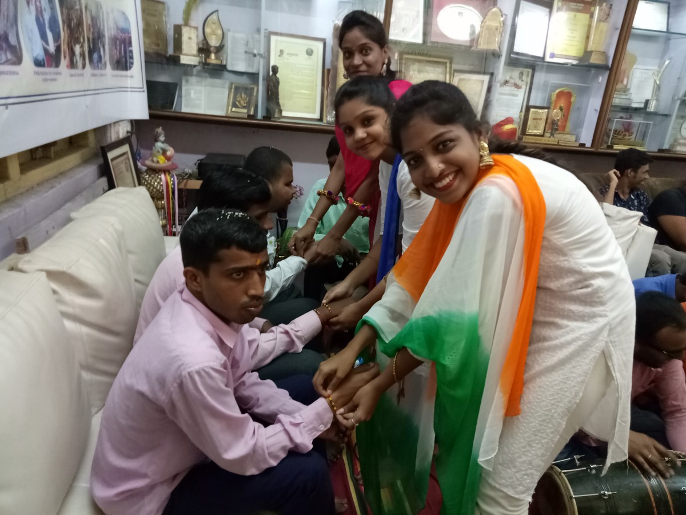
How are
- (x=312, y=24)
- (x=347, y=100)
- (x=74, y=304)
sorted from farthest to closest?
(x=312, y=24) > (x=347, y=100) > (x=74, y=304)

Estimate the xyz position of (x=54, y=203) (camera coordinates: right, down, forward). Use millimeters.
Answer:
(-995, -184, 1590)

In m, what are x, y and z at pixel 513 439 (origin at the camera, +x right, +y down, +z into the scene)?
(0.36, 0.38, 0.97)

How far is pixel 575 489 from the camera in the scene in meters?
1.23

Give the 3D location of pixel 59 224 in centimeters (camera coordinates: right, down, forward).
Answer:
(-97, -11, 158)

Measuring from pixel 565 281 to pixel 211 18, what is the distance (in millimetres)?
2638

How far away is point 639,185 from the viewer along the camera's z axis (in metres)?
3.35

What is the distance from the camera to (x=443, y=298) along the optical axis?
3.04 ft

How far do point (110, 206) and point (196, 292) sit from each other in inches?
30.5

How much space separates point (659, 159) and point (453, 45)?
200cm

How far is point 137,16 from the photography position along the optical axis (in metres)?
2.32

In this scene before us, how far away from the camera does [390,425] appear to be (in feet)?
4.32

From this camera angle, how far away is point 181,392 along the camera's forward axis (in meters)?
0.87

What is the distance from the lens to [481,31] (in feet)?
9.85

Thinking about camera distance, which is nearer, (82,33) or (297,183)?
(82,33)

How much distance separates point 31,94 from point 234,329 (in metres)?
0.89

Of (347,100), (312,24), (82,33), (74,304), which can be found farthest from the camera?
(312,24)

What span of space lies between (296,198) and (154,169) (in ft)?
3.28

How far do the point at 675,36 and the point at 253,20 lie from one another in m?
3.01

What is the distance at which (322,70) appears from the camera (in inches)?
114

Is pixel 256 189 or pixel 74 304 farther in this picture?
pixel 256 189

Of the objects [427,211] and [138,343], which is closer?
[138,343]

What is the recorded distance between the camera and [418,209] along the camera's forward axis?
1.27 meters
